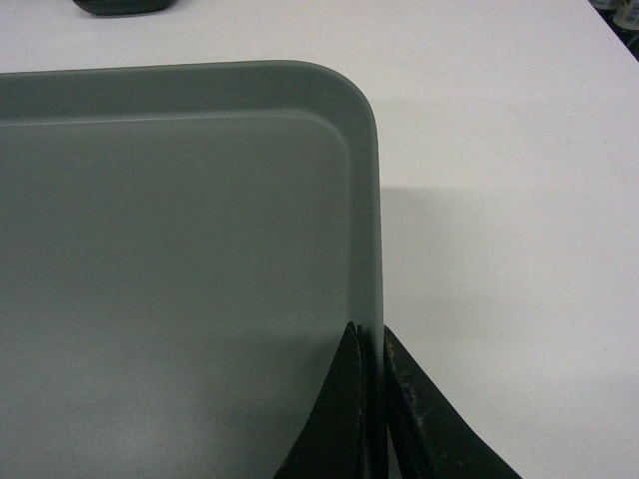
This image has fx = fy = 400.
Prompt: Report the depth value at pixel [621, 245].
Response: Depth: 19.3 cm.

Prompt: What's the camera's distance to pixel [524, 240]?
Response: 19.9 cm from the camera.

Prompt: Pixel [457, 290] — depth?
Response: Approximately 18.5 cm.

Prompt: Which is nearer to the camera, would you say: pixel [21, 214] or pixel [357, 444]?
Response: Should be pixel [357, 444].

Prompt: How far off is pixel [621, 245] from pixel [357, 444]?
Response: My estimate is 19.3 cm.

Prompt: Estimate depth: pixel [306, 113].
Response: Estimated at 14.6 cm.

